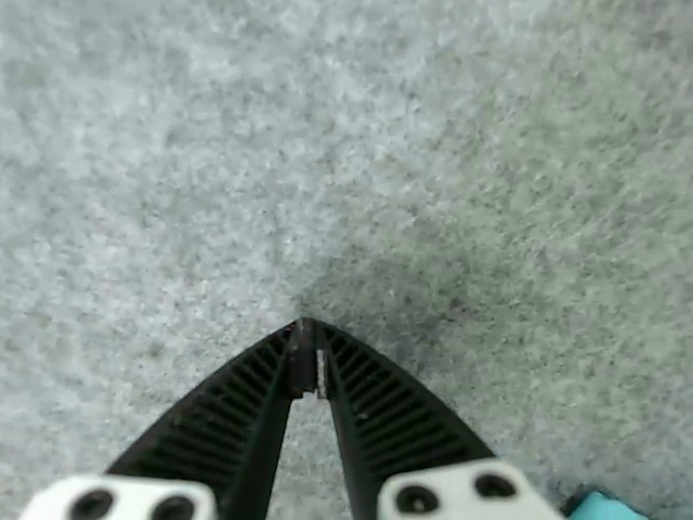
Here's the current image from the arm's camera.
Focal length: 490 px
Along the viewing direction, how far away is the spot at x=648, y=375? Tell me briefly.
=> Around 4.9 in.
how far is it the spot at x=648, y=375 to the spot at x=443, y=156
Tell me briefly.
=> It's about 3.1 in.
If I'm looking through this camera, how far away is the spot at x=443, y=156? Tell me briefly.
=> 4.1 in or so.
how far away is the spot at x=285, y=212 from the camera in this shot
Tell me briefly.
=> That's 4.3 in.
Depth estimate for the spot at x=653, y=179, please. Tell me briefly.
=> The depth is 4.3 in.
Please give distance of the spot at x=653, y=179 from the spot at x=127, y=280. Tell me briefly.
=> Best guess: 4.7 in.
